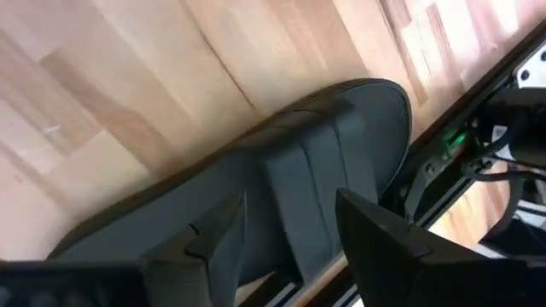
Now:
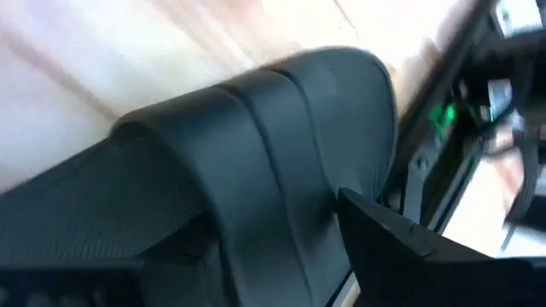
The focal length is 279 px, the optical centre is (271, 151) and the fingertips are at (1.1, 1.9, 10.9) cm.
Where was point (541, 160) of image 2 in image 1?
[526, 193]
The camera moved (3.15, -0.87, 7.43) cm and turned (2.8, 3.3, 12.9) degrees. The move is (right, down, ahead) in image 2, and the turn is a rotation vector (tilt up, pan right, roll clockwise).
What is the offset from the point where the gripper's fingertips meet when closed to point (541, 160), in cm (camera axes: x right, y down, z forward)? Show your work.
Same point in image 1: (526, 193)
Lens distortion: small
Without the rotation = (526, 193) rotated by (-2.8, -3.3, -12.9) degrees = (503, 151)
Disparity in x = 503 − 541 = -38 px
Pixels from centre = 503 − 271 = 232 px
Depth = (focal length × move right − pixels from centre × move ahead) / disparity = (279 × 3.15 − 232 × 7.43) / (-38) = (878.85 − 1723.76) / (-38) = -844.91 / (-38) = 22.2 cm
Right of the camera ≈ 21.8 cm
Down from the camera ≈ 0.7 cm
From the fingertips = (right, down, depth) − fingertips = (21.8, 0.7, 22.2) − (1.1, 1.9, 10.9) = (20.7, -1.2, 11.3) cm
Would the fingertips close on that exact spot? no
